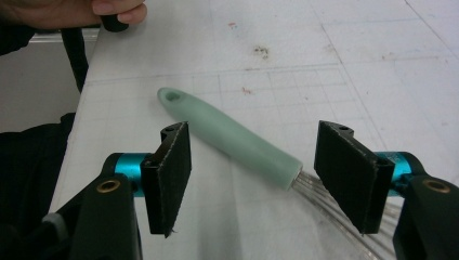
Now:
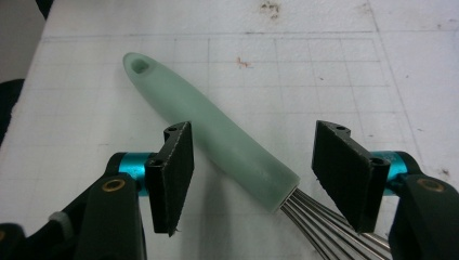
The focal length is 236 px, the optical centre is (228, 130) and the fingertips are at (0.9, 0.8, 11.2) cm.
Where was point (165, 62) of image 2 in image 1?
[189, 93]
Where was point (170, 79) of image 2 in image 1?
[197, 104]
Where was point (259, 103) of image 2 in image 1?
[263, 119]
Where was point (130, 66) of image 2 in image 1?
[164, 97]
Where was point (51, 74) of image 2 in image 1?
[96, 108]
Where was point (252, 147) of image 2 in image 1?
[264, 145]
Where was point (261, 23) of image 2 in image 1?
[256, 62]
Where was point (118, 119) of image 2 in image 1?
[155, 138]
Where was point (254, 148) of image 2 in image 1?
[266, 145]
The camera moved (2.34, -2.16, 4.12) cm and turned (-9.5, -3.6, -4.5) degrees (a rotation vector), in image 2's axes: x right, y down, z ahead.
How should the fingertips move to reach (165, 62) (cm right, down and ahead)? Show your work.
Same point in image 1: (189, 93)
Lens distortion: small
Without the rotation = (189, 93) rotated by (9.5, 3.6, 4.5) degrees = (207, 49)
Shift in x = 207 - 165 = 42 px
Pixels from centre = 207 - 228 = -21 px
Depth = (focal length * move right - pixels from centre * move ahead) / shift = (236 * 2.34 - (-21) * 4.12) / 42 = (552.24 - (-86.52)) / 42 = 638.76 / 42 = 15.2 cm
Right of the camera = (x - centre x) * depth / focal length = (165 - 228) * 15.2 / 236 = -4.1 cm
Down from the camera = (y - centre y) * depth / focal length = (62 - 130) * 15.2 / 236 = -4.4 cm
Offset = (right, down, depth) - fingertips = (-4.1, -4.4, 15.2) - (0.9, 0.8, 11.2) = (-5.0, -5.2, 4.0) cm
Between the fingers? no
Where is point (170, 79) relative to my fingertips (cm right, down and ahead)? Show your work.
Same point in image 1: (197, 104)
Lens distortion: small
Without the rotation = (197, 104) rotated by (9.5, 3.6, 4.5) degrees = (215, 62)
Shift in x = 215 - 170 = 45 px
Pixels from centre = 215 - 228 = -13 px
Depth = (focal length * move right - pixels from centre * move ahead) / shift = (236 * 2.34 - (-13) * 4.12) / 45 = (552.24 - (-53.56)) / 45 = 605.8 / 45 = 13.5 cm
Right of the camera = (x - centre x) * depth / focal length = (170 - 228) * 13.5 / 236 = -3.3 cm
Down from the camera = (y - centre y) * depth / focal length = (79 - 130) * 13.5 / 236 = -2.9 cm
Offset = (right, down, depth) - fingertips = (-3.3, -2.9, 13.5) - (0.9, 0.8, 11.2) = (-4.2, -3.7, 2.3) cm
Between the fingers? no
